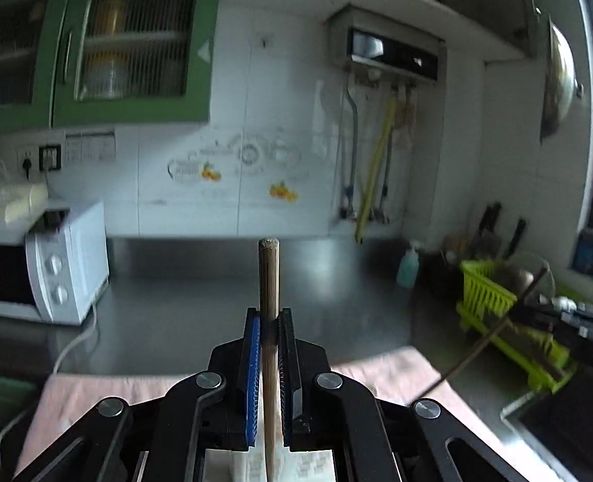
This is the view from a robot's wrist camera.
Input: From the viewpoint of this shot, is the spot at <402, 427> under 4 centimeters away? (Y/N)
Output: N
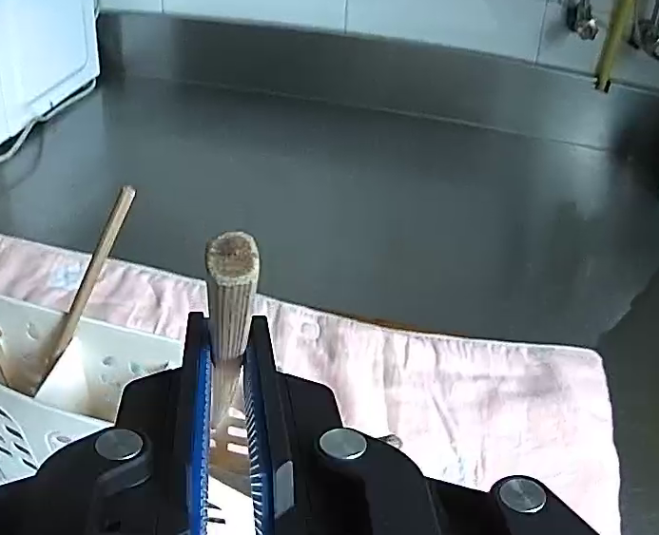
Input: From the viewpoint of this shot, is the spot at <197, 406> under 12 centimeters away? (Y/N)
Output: Y
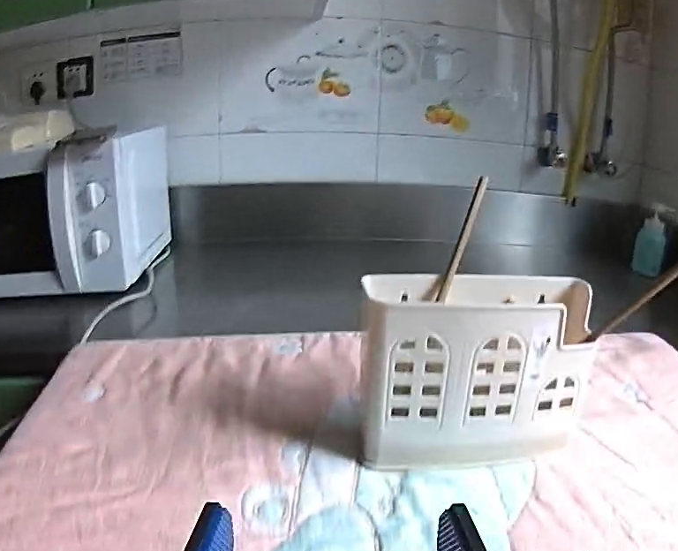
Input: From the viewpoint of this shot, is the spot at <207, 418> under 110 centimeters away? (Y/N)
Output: Y
